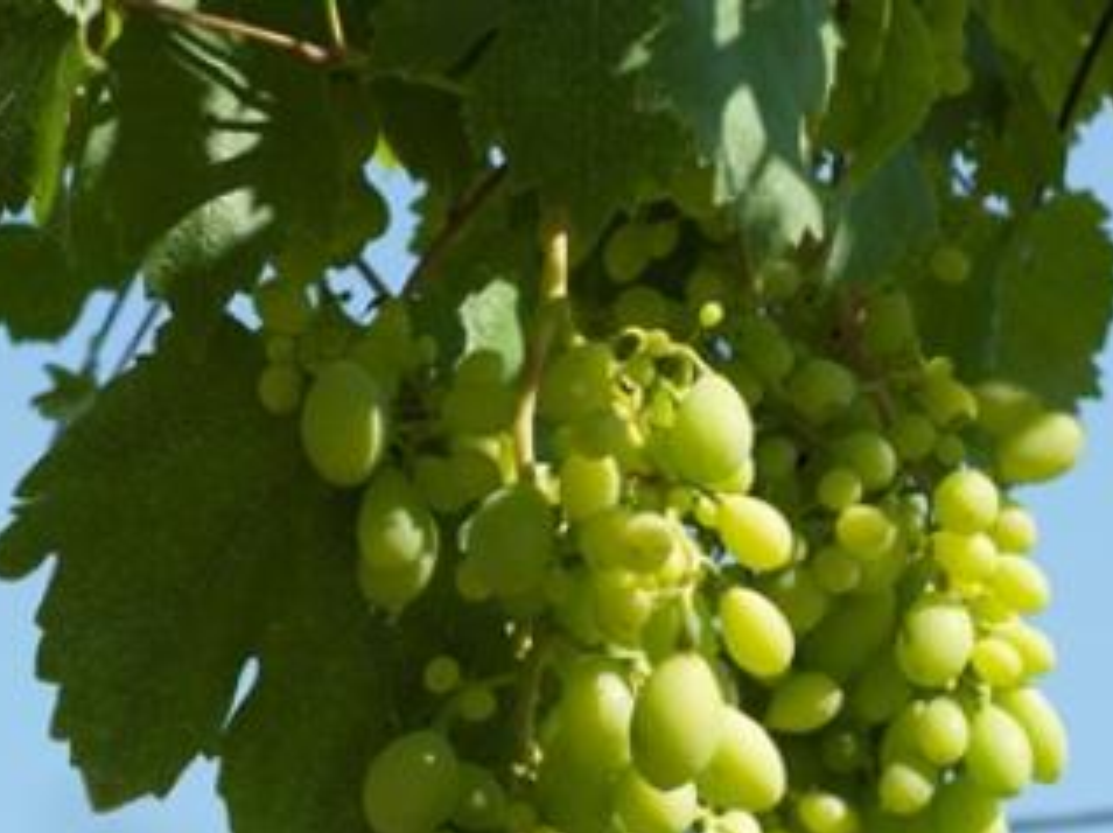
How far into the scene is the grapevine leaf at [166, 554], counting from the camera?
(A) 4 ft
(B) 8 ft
(A) 4 ft
